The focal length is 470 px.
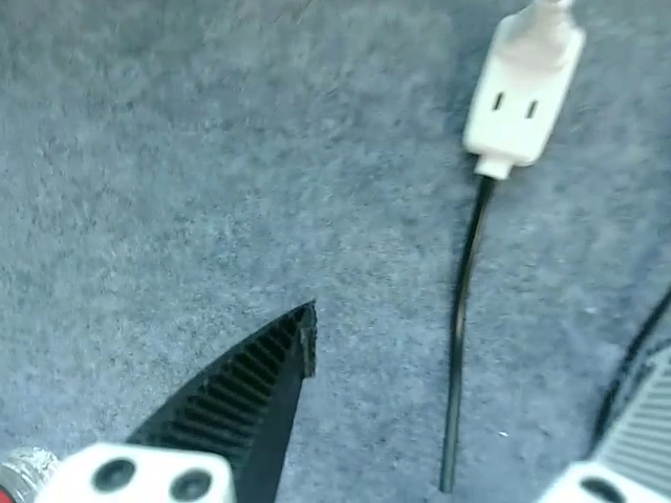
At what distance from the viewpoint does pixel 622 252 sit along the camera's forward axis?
0.18 meters

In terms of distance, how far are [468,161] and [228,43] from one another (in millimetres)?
123

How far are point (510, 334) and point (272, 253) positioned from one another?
0.11 meters

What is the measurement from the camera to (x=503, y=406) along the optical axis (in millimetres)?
198

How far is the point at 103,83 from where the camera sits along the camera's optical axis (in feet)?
0.80

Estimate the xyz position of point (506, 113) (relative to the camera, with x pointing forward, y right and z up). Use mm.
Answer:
(171, 62, 50)

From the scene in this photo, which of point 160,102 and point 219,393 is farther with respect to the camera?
point 160,102

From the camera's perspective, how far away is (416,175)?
0.20m

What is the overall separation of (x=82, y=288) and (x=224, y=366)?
0.608ft

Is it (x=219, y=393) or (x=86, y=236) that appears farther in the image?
(x=86, y=236)

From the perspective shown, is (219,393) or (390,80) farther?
(390,80)

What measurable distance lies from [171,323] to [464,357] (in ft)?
0.47

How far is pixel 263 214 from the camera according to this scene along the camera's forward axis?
22.3 centimetres

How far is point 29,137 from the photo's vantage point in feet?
0.84

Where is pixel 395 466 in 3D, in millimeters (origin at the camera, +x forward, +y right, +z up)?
(213, 28, -95)

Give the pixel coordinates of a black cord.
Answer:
(457,335)

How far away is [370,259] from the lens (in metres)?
0.21

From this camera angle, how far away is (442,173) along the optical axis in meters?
0.20
